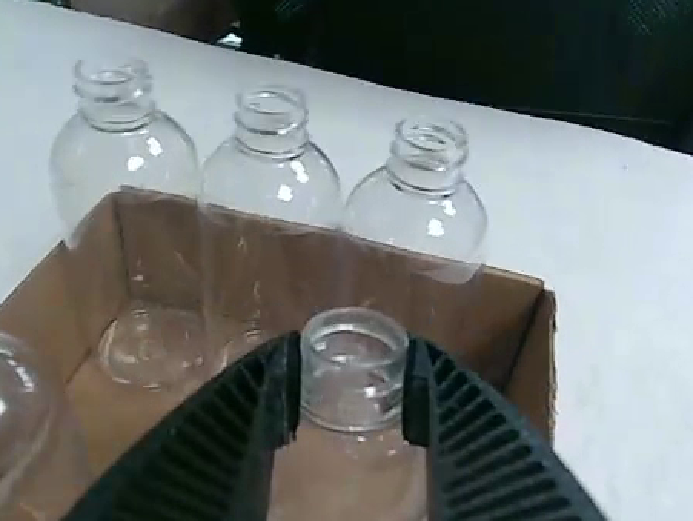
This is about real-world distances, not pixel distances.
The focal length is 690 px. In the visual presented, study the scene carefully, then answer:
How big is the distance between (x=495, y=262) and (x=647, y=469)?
0.124 m

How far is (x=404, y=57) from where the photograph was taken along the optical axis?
0.564 m

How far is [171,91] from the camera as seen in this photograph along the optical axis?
446 millimetres

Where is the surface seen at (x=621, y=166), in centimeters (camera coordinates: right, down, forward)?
(17.1, -5.8, 42.8)

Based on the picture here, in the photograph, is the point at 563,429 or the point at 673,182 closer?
the point at 563,429

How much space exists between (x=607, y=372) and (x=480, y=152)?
0.595 feet

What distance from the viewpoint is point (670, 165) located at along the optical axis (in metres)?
0.436

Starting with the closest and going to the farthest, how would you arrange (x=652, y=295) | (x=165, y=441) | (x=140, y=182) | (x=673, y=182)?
1. (x=165, y=441)
2. (x=140, y=182)
3. (x=652, y=295)
4. (x=673, y=182)

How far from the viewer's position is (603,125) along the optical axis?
56.1cm

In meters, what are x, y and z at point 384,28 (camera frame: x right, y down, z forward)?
(0.030, -0.182, 0.551)

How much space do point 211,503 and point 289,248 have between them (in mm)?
114

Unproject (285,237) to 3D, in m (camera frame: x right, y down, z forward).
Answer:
(-0.018, -0.007, 0.200)

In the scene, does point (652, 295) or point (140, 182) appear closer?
point (140, 182)

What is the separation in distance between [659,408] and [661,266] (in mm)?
102

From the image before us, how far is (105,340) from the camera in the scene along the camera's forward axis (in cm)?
25.1

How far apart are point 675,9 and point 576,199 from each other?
0.589 ft

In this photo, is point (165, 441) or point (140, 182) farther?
point (140, 182)

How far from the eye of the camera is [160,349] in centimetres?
24.8

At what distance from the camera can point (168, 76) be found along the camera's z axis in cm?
46.5

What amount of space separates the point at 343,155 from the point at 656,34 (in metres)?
0.255

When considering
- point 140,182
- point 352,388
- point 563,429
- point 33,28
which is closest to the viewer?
point 352,388

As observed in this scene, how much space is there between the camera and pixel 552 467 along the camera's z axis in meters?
0.098

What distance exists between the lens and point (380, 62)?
57.8 centimetres
